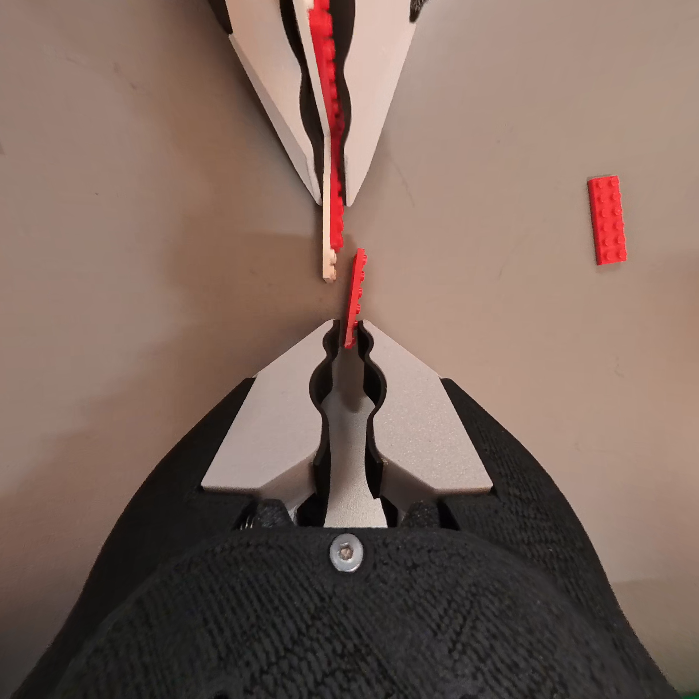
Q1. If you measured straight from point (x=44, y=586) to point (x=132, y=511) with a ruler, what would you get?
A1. It's about 6.3 inches.

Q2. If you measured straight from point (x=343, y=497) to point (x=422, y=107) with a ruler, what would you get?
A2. It's about 8.4 inches.

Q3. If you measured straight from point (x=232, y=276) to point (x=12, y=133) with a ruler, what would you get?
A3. It's about 4.5 inches.

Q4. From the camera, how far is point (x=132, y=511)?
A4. Depth: 2.4 inches.

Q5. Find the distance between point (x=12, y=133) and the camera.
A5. Close to 5.3 inches.

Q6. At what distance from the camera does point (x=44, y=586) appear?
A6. Roughly 5.7 inches.

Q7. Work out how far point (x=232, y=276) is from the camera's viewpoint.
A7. Approximately 5.9 inches.

